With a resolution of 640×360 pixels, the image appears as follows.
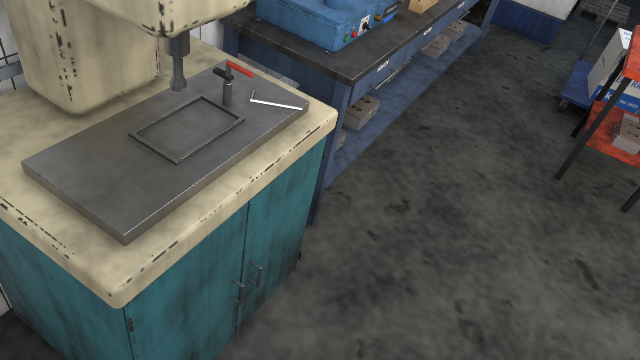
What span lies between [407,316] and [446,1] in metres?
1.641

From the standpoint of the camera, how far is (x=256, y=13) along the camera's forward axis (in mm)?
1941

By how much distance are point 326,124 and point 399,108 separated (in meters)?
1.446

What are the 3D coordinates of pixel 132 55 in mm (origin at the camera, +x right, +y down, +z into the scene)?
(-529, -352, 1319)

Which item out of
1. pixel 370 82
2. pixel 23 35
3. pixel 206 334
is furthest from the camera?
pixel 370 82

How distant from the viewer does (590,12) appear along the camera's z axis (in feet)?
17.289

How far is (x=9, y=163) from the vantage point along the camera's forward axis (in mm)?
1121

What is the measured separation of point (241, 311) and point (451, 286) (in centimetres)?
102.8

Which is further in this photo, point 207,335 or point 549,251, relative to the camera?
point 549,251

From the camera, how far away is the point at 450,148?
3014 millimetres

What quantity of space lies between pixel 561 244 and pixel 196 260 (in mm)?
2121

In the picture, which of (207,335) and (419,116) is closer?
(207,335)

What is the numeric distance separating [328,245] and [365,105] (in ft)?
2.809

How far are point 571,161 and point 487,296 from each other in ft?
3.936

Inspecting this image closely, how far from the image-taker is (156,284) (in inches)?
42.51

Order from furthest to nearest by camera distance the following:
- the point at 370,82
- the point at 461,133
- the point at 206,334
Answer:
the point at 461,133
the point at 370,82
the point at 206,334

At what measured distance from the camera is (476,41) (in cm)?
403.7

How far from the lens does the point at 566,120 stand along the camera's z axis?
11.634ft

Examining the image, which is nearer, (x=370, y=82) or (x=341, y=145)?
(x=370, y=82)

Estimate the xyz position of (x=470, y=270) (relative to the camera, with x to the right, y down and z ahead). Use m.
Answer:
(0.739, 0.445, 2.295)

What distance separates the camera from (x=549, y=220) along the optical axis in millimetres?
2671

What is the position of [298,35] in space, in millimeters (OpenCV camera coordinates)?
(-87, -582, 1883)

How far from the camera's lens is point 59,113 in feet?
4.203
